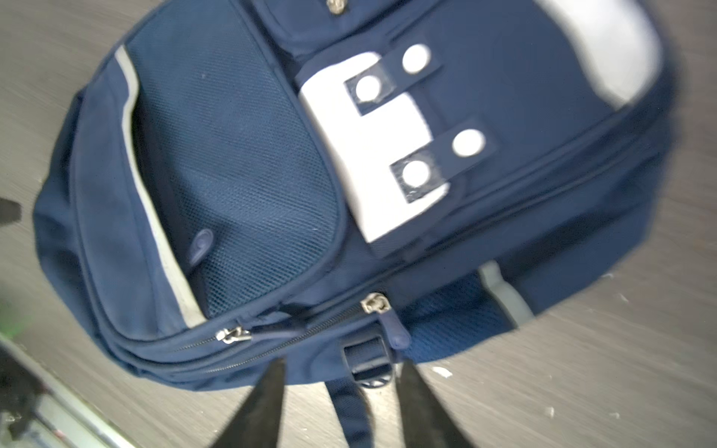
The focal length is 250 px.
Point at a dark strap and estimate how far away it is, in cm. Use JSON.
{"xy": [344, 391], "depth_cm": 22.0}
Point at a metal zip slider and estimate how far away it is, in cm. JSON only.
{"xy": [376, 304], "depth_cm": 13.5}
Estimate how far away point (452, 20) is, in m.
0.144
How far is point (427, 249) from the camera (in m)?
0.140
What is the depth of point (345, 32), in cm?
15.1
